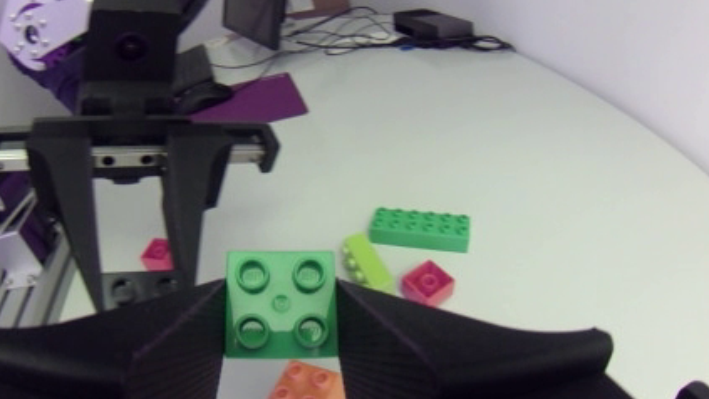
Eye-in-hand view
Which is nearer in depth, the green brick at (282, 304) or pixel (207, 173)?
green brick at (282, 304)
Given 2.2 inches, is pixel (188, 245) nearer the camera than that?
no
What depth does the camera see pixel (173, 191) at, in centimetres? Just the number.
14.4
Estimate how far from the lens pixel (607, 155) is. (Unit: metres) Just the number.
0.449
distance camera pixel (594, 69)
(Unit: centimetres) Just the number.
60.2
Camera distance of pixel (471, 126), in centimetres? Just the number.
53.5
